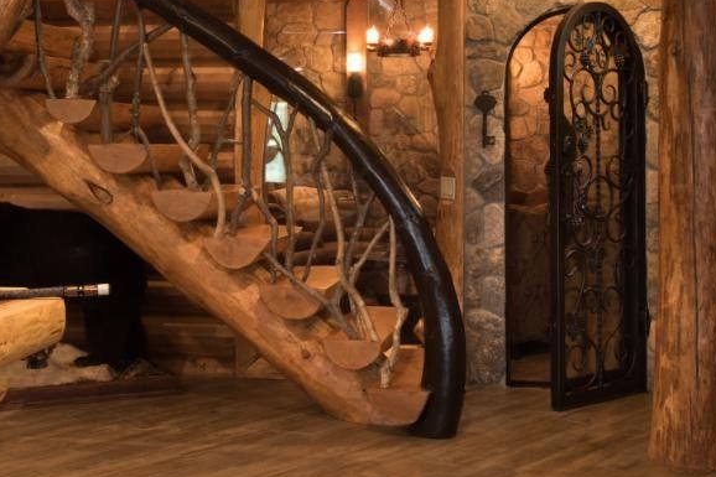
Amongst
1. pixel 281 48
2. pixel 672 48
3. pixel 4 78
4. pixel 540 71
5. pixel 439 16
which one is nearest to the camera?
pixel 672 48

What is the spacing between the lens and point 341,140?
5.33 m

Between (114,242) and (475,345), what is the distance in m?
2.15

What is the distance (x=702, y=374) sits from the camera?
4.83 meters

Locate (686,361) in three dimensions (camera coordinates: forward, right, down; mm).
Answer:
(4851, 1348, 498)

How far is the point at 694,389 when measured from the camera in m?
4.86

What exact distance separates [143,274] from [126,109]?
3.20 ft

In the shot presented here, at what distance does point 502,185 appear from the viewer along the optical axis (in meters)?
6.58

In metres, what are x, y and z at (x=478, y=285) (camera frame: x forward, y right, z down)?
(6.65, 0.69, 0.26)

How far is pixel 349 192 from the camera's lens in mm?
10970

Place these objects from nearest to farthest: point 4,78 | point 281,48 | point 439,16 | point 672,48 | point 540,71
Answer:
point 672,48
point 4,78
point 439,16
point 540,71
point 281,48

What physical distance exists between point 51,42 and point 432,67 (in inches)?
90.7

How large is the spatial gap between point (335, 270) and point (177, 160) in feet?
3.97

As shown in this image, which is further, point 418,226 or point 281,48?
point 281,48

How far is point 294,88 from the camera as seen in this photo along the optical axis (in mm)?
5337

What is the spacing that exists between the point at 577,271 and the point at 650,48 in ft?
4.65

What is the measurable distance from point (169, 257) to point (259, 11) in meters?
1.93

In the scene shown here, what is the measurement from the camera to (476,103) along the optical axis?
21.5 feet

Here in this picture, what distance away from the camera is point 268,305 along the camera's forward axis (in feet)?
18.2

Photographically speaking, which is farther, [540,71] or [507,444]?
[540,71]

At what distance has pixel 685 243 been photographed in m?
4.80

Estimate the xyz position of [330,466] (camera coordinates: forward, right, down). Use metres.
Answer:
(4.86, -0.12, 0.94)

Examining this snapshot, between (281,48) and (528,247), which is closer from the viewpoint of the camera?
(528,247)
